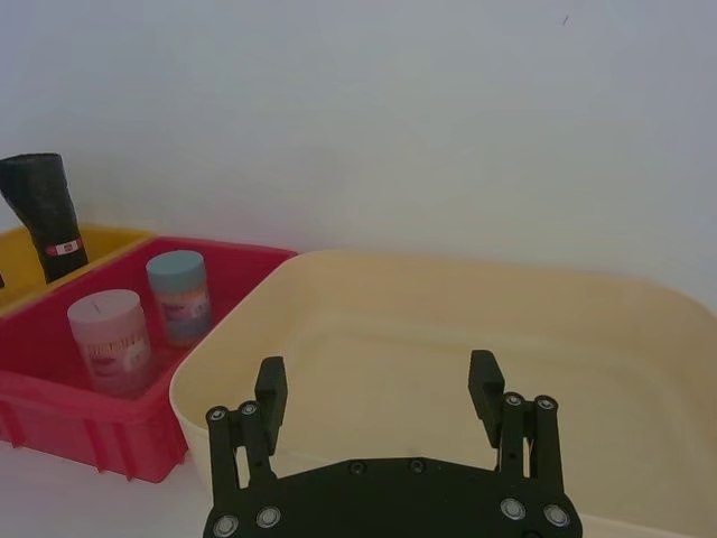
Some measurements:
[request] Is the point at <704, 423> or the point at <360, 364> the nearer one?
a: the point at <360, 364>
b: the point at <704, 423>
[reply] b
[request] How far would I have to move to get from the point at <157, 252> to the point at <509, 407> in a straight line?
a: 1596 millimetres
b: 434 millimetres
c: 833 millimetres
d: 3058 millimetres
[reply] b
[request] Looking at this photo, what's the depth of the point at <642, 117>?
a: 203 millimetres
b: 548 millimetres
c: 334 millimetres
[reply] c
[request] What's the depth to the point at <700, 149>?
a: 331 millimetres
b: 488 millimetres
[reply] a
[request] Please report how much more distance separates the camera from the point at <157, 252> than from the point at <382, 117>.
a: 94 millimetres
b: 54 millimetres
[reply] a
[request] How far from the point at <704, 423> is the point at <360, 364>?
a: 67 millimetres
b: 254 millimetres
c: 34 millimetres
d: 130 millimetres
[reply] b
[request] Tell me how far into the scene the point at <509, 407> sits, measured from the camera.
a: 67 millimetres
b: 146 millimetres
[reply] b
